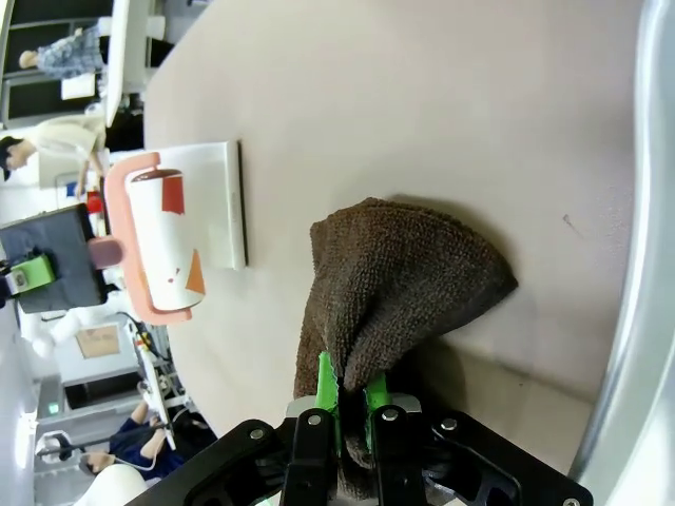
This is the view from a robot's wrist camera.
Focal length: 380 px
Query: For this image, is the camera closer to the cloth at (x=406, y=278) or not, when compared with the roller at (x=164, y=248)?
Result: yep
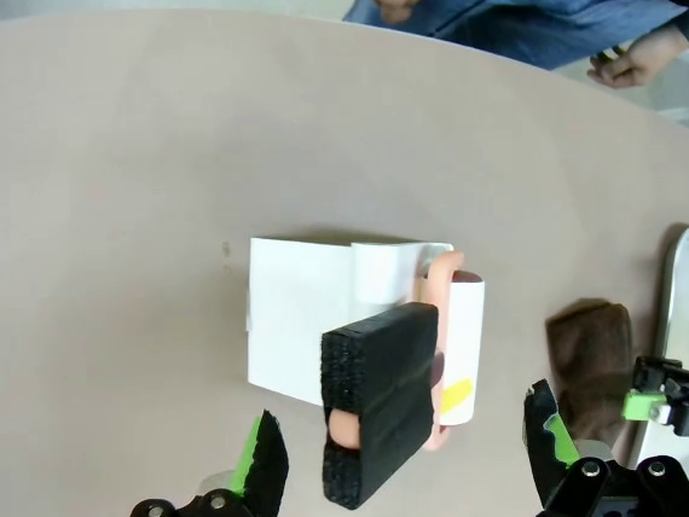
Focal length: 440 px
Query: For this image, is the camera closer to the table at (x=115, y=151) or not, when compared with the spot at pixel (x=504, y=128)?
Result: yep
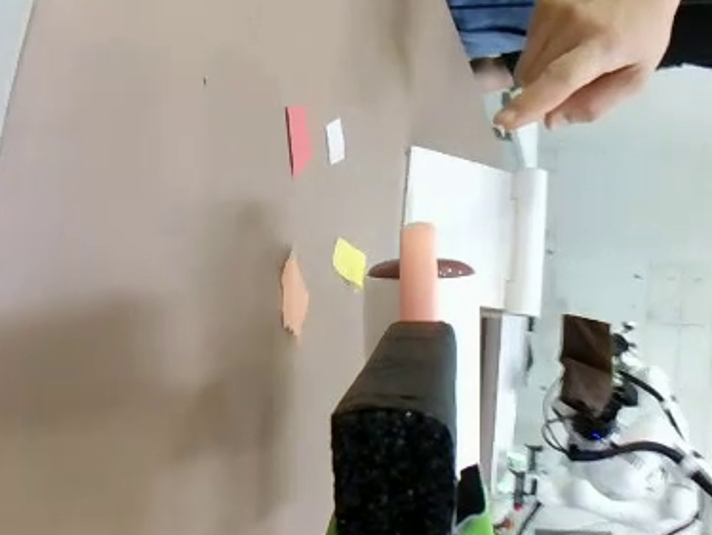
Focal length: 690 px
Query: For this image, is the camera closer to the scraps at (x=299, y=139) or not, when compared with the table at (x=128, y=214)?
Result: nope
